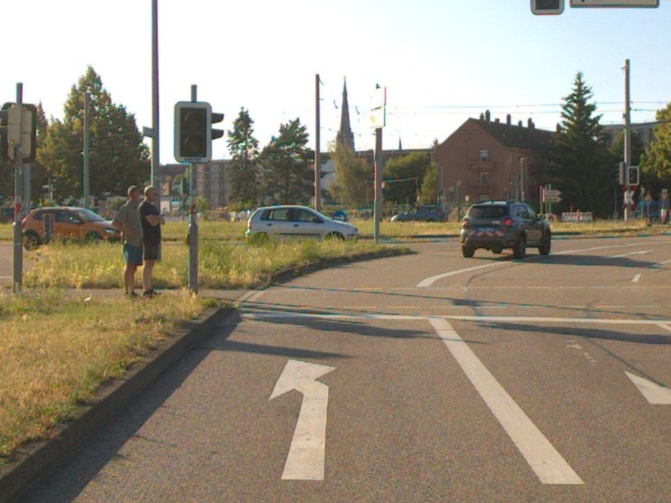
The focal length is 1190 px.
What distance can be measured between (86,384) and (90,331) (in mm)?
4153

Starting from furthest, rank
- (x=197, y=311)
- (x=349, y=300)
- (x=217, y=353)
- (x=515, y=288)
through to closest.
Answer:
(x=515, y=288) → (x=349, y=300) → (x=197, y=311) → (x=217, y=353)

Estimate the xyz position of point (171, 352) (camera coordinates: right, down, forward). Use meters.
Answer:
(-1.59, 0.93, 11.55)

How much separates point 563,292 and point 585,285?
2.15 m

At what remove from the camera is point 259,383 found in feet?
34.0

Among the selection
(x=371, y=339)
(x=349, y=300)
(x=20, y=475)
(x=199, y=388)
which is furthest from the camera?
(x=349, y=300)

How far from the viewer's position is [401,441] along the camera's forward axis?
7925 mm

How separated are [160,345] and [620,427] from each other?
496cm

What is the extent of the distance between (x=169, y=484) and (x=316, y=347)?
6526mm

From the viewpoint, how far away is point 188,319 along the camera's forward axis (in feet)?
46.5

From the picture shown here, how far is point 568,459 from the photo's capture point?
740 centimetres

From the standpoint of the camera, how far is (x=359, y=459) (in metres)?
7.35

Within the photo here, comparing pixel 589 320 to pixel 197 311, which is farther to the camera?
pixel 589 320

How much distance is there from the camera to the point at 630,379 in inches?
431

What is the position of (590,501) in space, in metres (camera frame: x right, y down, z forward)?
(1.35, 1.26, 6.33)

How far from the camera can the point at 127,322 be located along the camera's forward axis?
547 inches

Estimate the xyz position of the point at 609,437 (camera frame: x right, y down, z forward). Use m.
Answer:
(1.88, 1.22, 8.18)

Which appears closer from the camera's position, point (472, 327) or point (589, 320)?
point (472, 327)

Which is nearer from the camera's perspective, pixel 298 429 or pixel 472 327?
pixel 298 429

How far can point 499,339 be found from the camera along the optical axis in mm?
14177

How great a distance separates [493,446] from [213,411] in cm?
227

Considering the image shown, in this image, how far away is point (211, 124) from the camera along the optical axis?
2036cm

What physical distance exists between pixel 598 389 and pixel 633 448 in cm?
244
